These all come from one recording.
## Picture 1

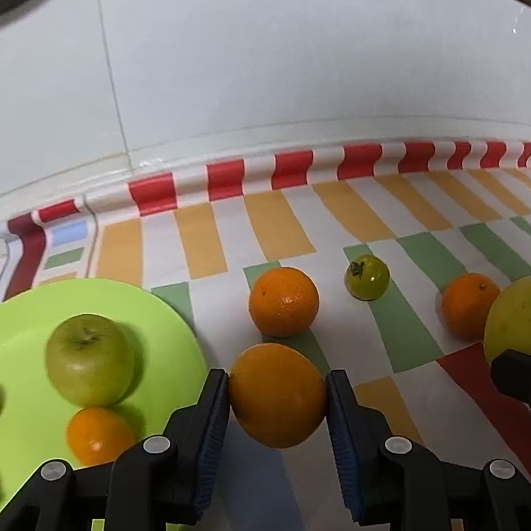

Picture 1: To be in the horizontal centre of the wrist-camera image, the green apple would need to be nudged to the right.
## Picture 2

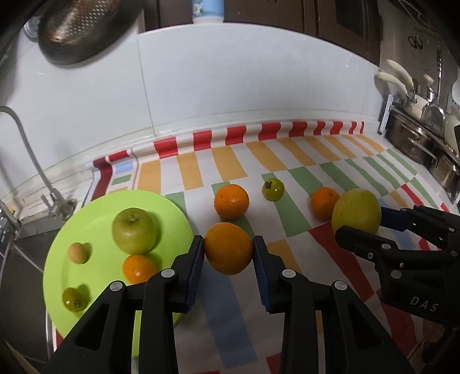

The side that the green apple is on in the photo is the left.
